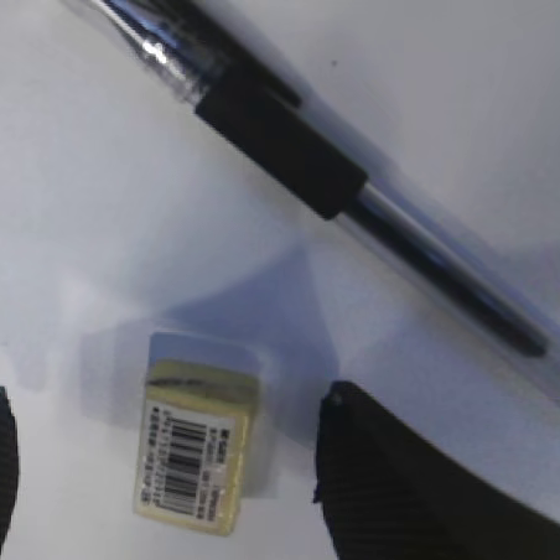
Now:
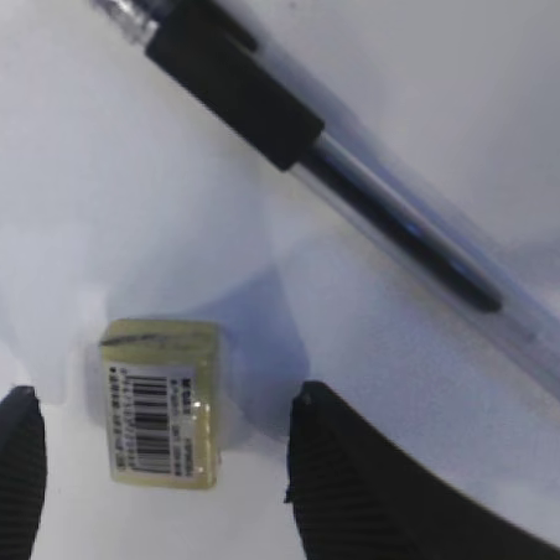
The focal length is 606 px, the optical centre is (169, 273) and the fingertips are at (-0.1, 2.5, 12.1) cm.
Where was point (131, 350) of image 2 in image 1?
[177, 393]
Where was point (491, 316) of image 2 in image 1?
[534, 360]
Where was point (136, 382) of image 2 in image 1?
[177, 425]
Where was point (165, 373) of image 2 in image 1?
[206, 421]
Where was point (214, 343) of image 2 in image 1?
[256, 398]
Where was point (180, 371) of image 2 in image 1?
[221, 422]
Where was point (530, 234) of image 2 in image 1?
out of view
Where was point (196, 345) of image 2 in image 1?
[239, 399]
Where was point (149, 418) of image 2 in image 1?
[182, 460]
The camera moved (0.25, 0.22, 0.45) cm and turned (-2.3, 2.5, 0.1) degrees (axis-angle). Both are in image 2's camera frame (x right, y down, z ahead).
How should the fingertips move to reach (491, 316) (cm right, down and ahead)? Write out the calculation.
Match in image 1: (534, 360)
Lens distortion: small, but the point shifts too little to triangulate reliably
Depth by eye ≈ 11.1 cm
Right of the camera = (x - centre x) * depth / focal length = (491 - 169) * 11.1 / 606 = 5.9 cm
Down from the camera = (y - centre y) * depth / focal length = (316 - 273) * 11.1 / 606 = 0.8 cm
Offset = (right, down, depth) - fingertips = (5.9, 0.8, 11.1) - (-0.1, 2.5, 12.1) = (6.0, -1.7, -1.0) cm
Is that point where the fingertips would close? no
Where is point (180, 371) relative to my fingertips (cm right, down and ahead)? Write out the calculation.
Match in image 1: (221, 422)
Lens distortion: too large to triangulate
Depth by eye ≈ 11.6 cm
Right of the camera = (x - centre x) * depth / focal length = (180 - 169) * 11.6 / 606 = 0.2 cm
Down from the camera = (y - centre y) * depth / focal length = (371 - 273) * 11.6 / 606 = 1.9 cm
Offset = (right, down, depth) - fingertips = (0.2, 1.9, 11.6) - (-0.1, 2.5, 12.1) = (0.3, -0.6, -0.5) cm
Is that point where the fingertips would close? yes
